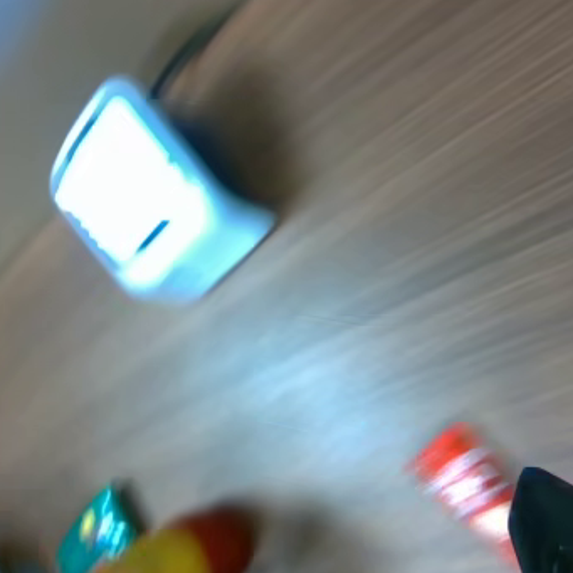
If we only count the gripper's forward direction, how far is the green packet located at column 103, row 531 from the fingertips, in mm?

Roughly 267 mm ahead of the tips.

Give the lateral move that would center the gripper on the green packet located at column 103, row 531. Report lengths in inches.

My estimate is 5.0 in to the left.

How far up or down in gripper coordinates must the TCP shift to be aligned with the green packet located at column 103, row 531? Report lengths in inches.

Go 12.2 in down.

